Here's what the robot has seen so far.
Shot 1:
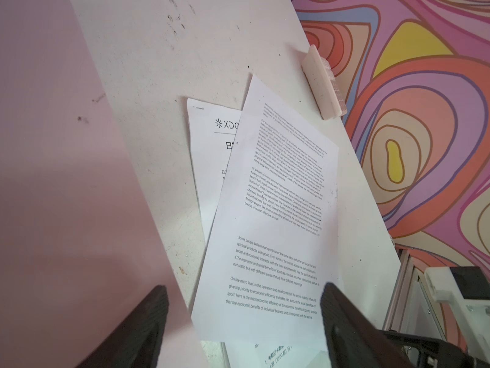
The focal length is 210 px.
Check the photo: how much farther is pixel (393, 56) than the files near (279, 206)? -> 0.125 m
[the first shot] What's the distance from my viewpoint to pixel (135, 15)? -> 0.203 m
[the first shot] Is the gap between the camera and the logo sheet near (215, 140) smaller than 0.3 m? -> yep
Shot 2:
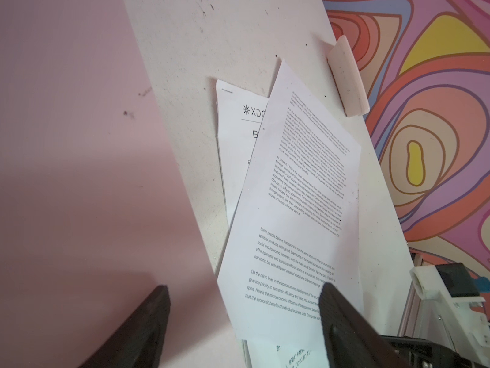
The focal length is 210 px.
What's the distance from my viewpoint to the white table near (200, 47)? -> 0.202 m
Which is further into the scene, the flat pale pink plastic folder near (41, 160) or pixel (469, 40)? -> pixel (469, 40)
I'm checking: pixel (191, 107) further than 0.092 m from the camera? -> yep
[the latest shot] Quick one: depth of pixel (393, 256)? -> 0.403 m
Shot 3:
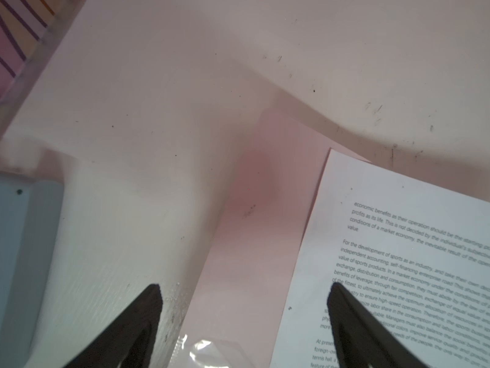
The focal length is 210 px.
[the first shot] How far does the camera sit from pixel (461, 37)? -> 0.334 m
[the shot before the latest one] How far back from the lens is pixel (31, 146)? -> 0.078 m
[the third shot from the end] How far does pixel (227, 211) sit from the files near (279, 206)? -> 0.082 m
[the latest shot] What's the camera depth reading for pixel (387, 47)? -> 0.203 m
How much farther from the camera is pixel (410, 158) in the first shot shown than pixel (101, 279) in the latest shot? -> 0.277 m
